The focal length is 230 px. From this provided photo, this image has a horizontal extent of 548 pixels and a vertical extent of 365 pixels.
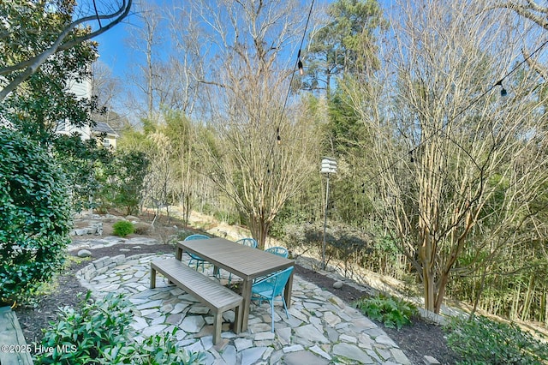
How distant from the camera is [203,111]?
5.65 m

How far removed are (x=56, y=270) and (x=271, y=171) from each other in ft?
11.0

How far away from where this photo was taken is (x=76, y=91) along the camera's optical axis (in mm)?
7188

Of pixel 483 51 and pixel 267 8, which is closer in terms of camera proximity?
pixel 483 51

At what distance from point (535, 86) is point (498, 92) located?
0.27 m

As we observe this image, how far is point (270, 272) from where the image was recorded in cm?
249

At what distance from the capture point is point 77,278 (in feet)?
9.60

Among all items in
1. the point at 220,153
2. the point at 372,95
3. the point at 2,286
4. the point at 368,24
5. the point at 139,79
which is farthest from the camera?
the point at 139,79

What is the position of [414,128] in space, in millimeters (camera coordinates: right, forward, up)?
(1691, 2785, 653)

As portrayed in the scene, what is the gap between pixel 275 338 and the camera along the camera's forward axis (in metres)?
2.16

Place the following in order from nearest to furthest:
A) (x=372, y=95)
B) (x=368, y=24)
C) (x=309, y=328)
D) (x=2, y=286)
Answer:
(x=2, y=286)
(x=309, y=328)
(x=372, y=95)
(x=368, y=24)

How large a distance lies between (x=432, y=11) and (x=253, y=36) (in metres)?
4.04

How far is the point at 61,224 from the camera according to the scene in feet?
6.42

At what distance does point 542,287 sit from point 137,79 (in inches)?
596

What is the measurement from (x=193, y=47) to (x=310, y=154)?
21.2 ft

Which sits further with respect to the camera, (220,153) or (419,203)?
(220,153)

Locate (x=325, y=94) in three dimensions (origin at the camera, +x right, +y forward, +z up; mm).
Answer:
(1618, 7246, 2742)

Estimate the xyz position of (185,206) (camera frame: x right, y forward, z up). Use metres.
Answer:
(-3.13, 8.19, -0.86)

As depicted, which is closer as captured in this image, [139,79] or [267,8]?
[267,8]

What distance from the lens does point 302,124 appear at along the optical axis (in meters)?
4.96

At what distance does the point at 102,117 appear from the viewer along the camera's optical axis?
40.5ft

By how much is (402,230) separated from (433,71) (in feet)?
6.02

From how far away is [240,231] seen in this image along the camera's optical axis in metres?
7.25
